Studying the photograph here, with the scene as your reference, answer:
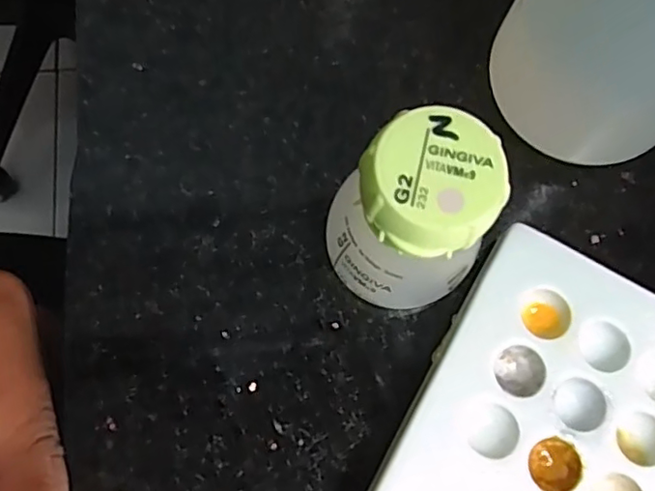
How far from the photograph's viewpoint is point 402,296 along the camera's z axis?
0.134 meters

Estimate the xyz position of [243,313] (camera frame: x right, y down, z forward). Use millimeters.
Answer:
(-19, 15, 135)

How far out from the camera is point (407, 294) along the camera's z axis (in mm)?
134

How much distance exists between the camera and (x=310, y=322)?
0.135 meters

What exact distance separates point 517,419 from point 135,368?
3.15 inches

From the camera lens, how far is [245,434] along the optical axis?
0.128 meters

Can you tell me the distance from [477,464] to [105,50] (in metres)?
0.126

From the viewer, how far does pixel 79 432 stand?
0.126m

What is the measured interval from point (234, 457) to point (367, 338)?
3.8cm

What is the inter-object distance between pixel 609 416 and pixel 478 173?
0.061 meters

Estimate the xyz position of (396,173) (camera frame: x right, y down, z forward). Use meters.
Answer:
(0.011, -0.012, 0.099)

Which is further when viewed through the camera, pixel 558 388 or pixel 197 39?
pixel 197 39

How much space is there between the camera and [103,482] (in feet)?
0.405

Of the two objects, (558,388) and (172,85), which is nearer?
(558,388)

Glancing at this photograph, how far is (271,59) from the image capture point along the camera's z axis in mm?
153

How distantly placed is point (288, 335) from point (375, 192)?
0.048 metres

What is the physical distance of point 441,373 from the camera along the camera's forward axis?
12.3 cm

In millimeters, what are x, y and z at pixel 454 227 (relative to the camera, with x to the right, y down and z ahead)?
(21, -3, 98)

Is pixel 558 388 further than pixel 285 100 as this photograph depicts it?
No

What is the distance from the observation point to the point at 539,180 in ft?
0.493
